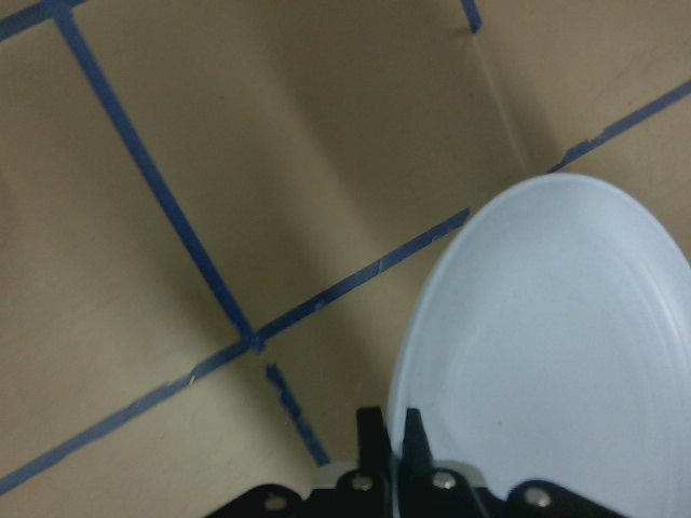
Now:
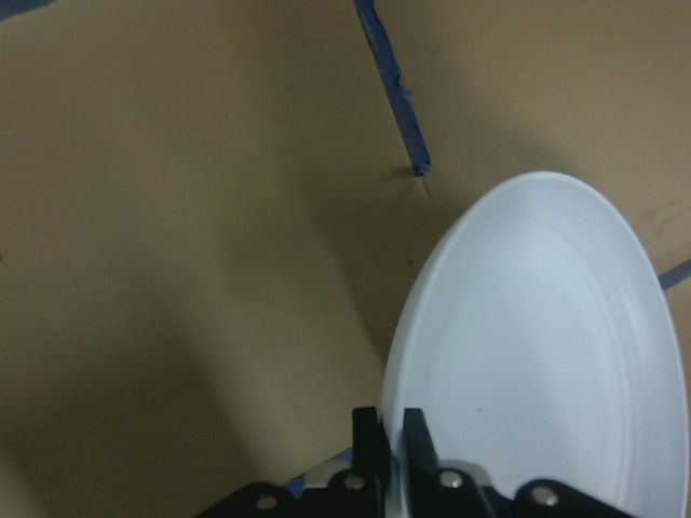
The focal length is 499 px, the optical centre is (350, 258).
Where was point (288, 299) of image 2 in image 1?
[390, 127]
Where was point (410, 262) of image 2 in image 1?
[472, 97]
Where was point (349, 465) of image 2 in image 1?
on the gripper
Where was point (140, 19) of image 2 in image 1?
out of view
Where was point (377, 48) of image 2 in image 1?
out of view
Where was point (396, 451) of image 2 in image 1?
on the gripper
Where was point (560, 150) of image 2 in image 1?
[577, 8]
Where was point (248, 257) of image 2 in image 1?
[362, 98]
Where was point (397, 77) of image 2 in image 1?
out of view
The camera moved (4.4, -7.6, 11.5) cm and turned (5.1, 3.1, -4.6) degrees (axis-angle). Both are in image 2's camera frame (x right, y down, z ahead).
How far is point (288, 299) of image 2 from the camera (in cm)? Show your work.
Match in image 1: (390, 127)
Lens distortion: small
Corrected for the turn = (390, 127) rotated by (-5.1, -3.1, 4.6) degrees = (371, 176)
Disparity in y = 176 − 299 = -123 px
Pixels from centre = 176 − 258 = -82 px
Depth = (focal length × move down − pixels from centre × move ahead) / disparity = (499 × (-7.6) − (-82) × 11.5) / (-123) = (-3792.4 − (-943)) / (-123) = -2849.4 / (-123) = 23.2 cm
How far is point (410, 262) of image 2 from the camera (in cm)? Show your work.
Match in image 1: (472, 97)
Lens distortion: small
Corrected for the turn = (472, 97) rotated by (-5.1, -3.1, 4.6) degrees = (452, 155)
Disparity in y = 155 − 262 = -107 px
Pixels from centre = 155 − 258 = -103 px
Depth = (focal length × move down − pixels from centre × move ahead) / disparity = (499 × (-7.6) − (-103) × 11.5) / (-107) = (-3792.4 − (-1184.5)) / (-107) = -2607.9 / (-107) = 24.4 cm
